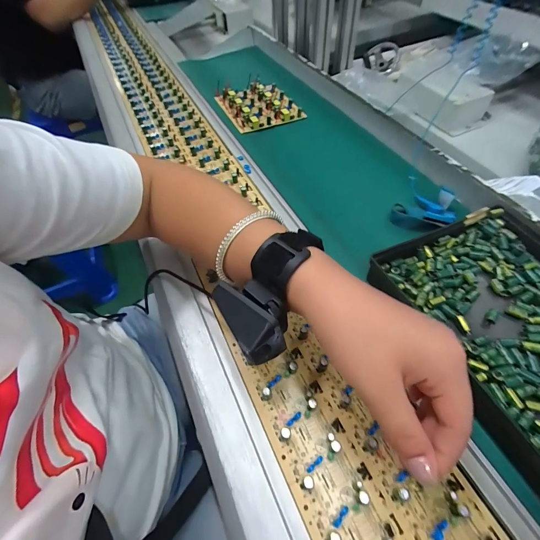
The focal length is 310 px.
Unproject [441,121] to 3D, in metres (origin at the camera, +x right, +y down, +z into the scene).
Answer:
(0.368, -0.319, 0.666)

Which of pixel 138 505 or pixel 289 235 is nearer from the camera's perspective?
pixel 289 235

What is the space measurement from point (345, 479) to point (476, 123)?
0.784 m

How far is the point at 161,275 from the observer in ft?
1.102

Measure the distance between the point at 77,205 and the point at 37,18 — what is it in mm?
1238

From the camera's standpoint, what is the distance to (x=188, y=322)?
12.08 inches

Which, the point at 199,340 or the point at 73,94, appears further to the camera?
the point at 73,94

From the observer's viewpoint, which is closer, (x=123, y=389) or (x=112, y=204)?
(x=112, y=204)

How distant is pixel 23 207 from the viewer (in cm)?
20.4

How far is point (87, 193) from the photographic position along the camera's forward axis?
0.234m

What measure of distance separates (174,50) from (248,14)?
0.580 metres

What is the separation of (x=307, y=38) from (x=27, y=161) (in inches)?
42.12

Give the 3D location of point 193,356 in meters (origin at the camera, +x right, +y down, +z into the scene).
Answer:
(-0.070, 0.079, 0.284)

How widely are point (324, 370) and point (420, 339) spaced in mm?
124

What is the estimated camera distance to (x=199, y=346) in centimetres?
29.0

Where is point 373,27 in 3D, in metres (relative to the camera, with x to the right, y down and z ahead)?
(0.386, -0.905, 1.161)

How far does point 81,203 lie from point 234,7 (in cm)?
140.1

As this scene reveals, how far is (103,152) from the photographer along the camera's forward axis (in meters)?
0.260

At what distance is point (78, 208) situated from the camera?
231 mm

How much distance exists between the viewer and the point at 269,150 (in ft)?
1.539

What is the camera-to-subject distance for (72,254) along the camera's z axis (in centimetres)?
112.5

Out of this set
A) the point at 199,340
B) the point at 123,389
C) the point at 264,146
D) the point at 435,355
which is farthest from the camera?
the point at 264,146

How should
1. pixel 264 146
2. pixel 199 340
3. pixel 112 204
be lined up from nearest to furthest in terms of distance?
pixel 112 204
pixel 199 340
pixel 264 146
